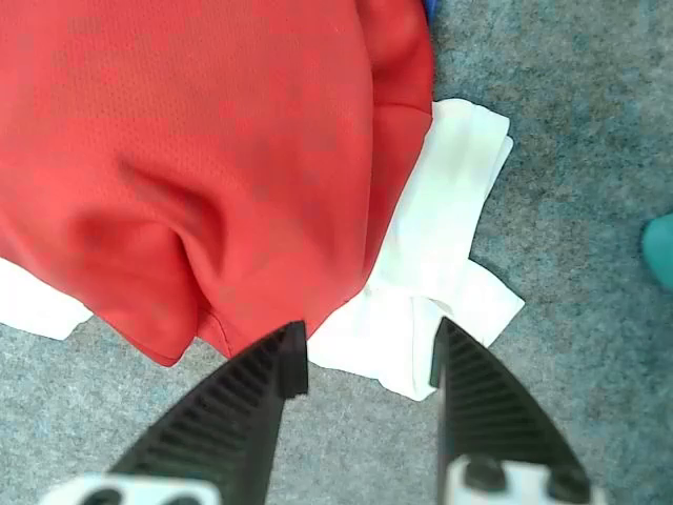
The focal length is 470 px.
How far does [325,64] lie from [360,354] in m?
0.128

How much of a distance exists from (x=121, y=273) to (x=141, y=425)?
158mm

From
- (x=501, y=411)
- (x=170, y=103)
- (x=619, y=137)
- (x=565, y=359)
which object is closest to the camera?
(x=501, y=411)

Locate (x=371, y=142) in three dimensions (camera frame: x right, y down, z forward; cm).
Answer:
(1.3, -3.8, 16.2)

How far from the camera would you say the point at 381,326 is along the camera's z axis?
0.216 metres

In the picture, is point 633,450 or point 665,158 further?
point 633,450

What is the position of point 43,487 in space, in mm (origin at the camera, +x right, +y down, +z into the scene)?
(-168, 135, 272)

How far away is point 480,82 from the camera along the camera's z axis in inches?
8.48

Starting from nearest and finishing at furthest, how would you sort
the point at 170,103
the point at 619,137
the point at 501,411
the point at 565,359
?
the point at 501,411, the point at 170,103, the point at 619,137, the point at 565,359

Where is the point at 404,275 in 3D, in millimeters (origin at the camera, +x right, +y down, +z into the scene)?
(31, 10, 213)

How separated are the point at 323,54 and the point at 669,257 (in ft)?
0.574

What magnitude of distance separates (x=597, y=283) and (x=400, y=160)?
12.0cm

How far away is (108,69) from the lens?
0.111m

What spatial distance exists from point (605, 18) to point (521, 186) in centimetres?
7.9

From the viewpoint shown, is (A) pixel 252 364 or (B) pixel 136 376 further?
(B) pixel 136 376

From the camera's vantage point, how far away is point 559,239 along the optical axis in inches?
8.90

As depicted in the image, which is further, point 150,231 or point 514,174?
point 514,174

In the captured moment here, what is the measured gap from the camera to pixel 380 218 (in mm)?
189

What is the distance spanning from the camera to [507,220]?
226mm

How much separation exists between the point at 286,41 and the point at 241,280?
0.240 feet

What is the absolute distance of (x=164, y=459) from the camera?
0.083m

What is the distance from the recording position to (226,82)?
0.127 meters

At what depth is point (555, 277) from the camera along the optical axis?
0.753 feet
